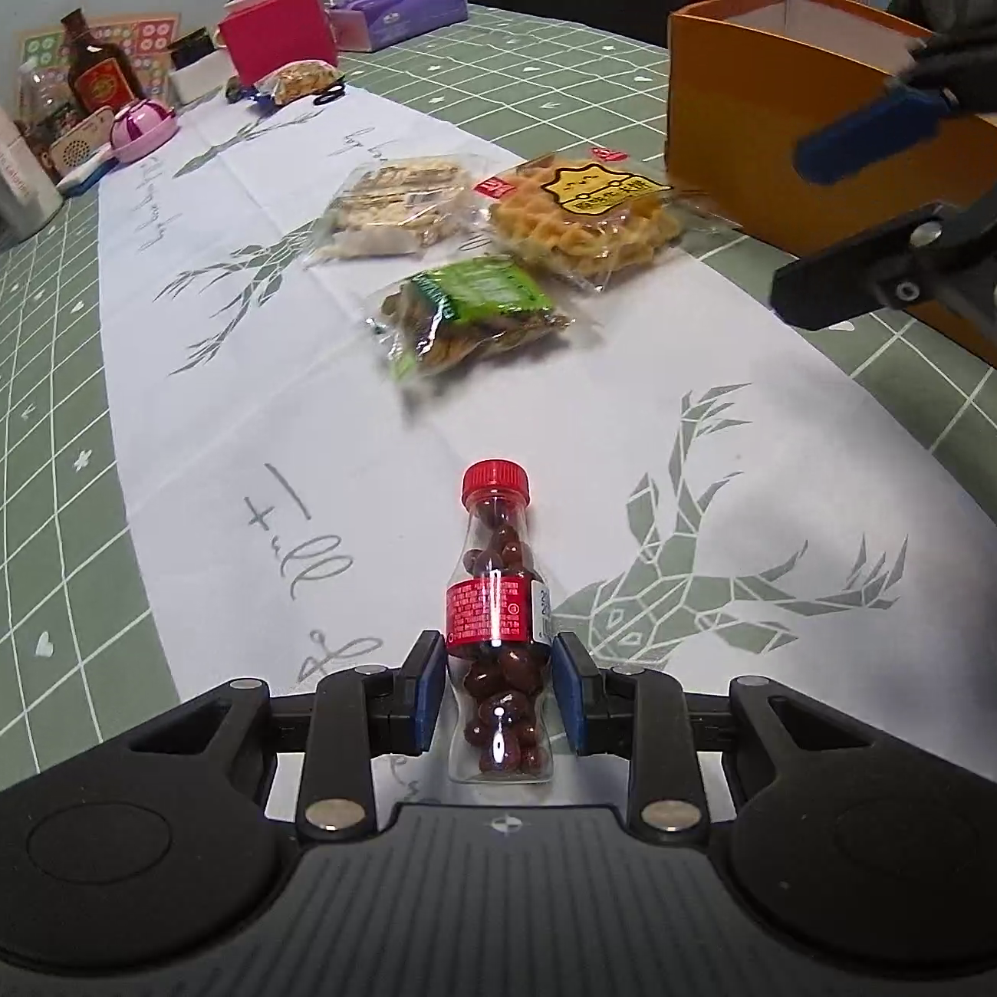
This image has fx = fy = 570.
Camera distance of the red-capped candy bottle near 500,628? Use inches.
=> ~5.6in.
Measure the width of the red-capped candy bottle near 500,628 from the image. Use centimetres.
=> ~2.7cm.
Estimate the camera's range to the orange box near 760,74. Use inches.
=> ~7.0in.
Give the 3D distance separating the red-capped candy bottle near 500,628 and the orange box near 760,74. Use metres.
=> ~0.253m.
